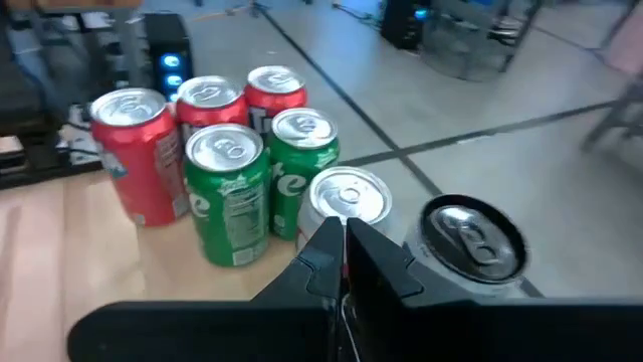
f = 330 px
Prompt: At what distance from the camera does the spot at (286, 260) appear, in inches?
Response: 12.2 in

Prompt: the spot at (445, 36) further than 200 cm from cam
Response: Yes

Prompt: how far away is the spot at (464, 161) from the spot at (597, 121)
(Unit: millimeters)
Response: 1475 mm

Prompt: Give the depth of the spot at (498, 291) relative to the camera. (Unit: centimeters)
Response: 14.6 cm

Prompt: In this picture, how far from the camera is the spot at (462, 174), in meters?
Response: 1.988 m

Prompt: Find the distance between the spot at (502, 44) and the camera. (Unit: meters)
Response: 3.019 m

